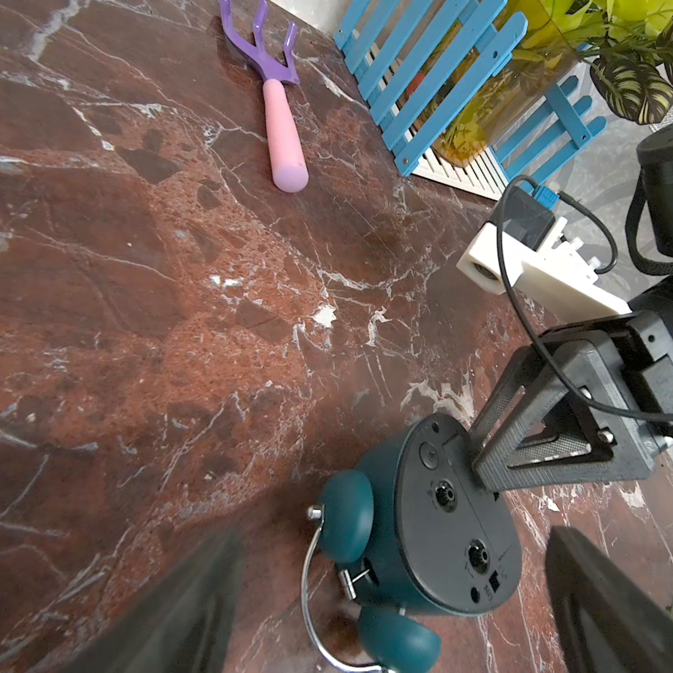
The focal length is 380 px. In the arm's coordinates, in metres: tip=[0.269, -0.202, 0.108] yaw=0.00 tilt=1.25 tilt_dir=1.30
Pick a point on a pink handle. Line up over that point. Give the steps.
Pink handle: pixel (284, 146)
Spot straight below the gripper: (243, 593)
Offset right in the image ≈ -0.045 m, after correcting for the viewing angle (in raw pixels, the point is right of the landing spot)
Offset up in the image ≈ 0.254 m
Image right, in the arm's axes = (cos(yaw), sin(yaw)) = (cos(0.00), sin(0.00)) = (1.000, 0.000)
Image up, in the arm's axes = (-sin(yaw), cos(yaw)) = (0.000, 1.000)
Move = offset right × image right + offset up × image up = -0.045 × (1.000, 0.000) + 0.254 × (0.000, 1.000) = (-0.045, 0.254) m
New position = tip + move = (0.269, -0.202) + (-0.045, 0.254) = (0.224, 0.052) m
Length of the move = √((-0.045)² + 0.254²) = 0.258 m
Lined up before the move (within 0.02 m)? 0.258 ≥ 0.02, so no
